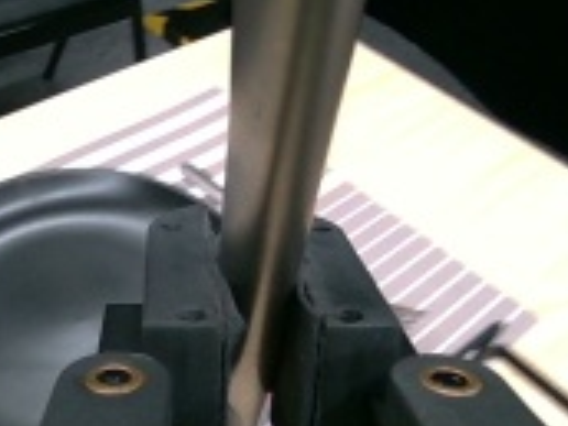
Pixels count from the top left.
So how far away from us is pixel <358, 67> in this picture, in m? 0.608 m
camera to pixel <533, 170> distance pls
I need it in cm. 54.4 cm
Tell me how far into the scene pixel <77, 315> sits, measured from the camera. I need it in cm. 37.8 cm
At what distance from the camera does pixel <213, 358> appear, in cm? 7.8 cm
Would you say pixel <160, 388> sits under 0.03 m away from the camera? No
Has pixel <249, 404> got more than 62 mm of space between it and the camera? Yes
